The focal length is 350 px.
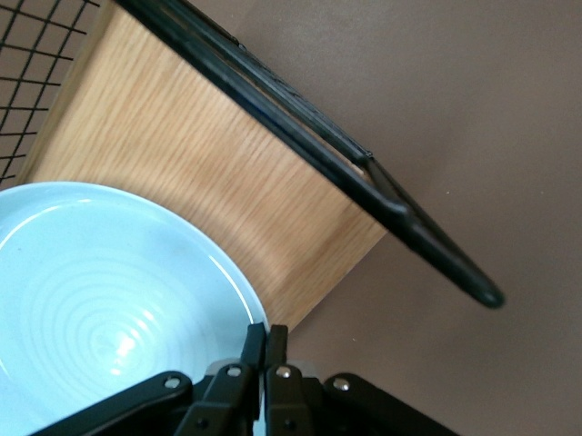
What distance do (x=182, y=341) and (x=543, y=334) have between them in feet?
1.093

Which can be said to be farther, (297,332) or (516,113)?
(297,332)

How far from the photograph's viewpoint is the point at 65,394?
0.195 metres

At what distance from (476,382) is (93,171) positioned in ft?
1.264

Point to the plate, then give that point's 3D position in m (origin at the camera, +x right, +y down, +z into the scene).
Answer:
(101, 301), at (-0.098, 0.042, 0.178)

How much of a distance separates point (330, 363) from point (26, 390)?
0.259 m

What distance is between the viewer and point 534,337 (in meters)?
0.332

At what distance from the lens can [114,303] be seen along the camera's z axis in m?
0.177

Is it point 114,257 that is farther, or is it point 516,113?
point 516,113

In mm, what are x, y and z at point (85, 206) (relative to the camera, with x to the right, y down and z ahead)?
(-97, -6, 162)

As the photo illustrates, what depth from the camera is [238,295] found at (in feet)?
0.542

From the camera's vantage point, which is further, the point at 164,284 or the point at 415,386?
the point at 415,386

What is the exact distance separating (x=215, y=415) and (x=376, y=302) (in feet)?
0.887

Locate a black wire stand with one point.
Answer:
[275,119]

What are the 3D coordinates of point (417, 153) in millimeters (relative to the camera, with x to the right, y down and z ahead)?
(106, -56, 298)

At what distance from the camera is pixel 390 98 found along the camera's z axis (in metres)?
0.288

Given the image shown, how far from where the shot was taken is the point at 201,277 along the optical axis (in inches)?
6.58

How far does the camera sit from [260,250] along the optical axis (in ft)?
0.534

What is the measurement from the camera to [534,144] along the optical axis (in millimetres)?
285
